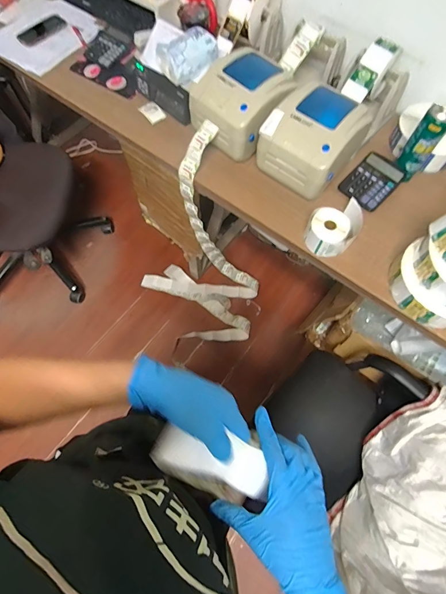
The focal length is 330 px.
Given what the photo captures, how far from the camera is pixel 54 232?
1.229m

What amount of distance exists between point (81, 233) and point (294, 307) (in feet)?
3.622

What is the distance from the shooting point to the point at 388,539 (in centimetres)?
74.3

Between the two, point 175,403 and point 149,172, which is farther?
point 149,172

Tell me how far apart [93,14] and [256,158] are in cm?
89.6

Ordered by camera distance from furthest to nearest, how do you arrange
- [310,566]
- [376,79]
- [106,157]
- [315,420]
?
1. [106,157]
2. [315,420]
3. [376,79]
4. [310,566]

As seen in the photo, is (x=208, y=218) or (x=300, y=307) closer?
(x=208, y=218)

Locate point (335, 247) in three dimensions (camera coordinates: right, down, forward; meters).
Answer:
(0.266, -0.116, 0.784)

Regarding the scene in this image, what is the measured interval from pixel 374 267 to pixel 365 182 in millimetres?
243

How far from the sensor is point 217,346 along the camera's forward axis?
58.77 inches

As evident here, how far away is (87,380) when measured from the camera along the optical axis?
33.3 cm

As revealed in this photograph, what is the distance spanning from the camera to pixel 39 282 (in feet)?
5.042

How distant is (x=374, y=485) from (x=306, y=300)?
2.965ft

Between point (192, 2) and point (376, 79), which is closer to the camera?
point (376, 79)

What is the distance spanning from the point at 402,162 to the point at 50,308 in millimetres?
1483

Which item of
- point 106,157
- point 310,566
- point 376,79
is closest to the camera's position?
point 310,566

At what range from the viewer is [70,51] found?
1099mm

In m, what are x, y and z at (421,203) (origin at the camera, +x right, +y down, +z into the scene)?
(0.550, -0.259, 0.918)

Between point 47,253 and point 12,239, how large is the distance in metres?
0.139

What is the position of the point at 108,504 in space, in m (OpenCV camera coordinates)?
(-0.093, 0.168, 0.269)

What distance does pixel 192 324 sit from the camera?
151.7 centimetres

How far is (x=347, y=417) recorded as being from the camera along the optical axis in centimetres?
98.9

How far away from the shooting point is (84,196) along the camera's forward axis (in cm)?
167.6
